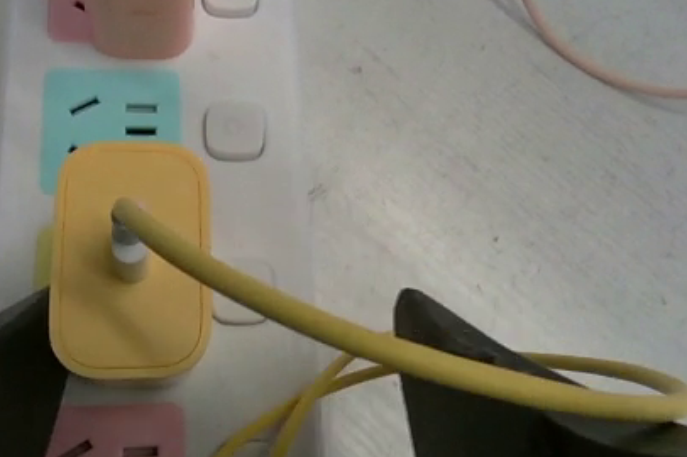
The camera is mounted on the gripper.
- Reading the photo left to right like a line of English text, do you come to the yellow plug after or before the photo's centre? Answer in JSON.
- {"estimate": "before"}
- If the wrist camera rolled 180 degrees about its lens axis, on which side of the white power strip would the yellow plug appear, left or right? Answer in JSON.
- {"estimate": "right"}
